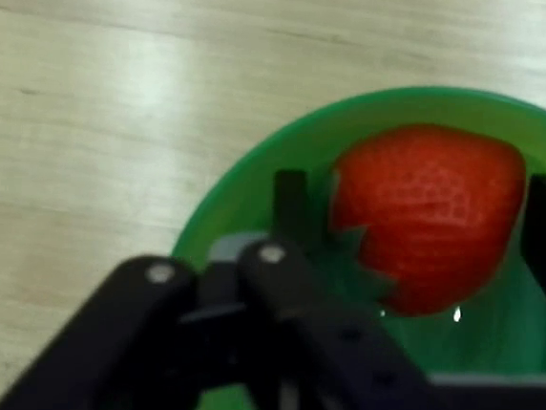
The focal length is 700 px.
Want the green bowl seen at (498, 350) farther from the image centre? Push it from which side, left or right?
left
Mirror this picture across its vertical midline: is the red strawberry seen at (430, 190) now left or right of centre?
left
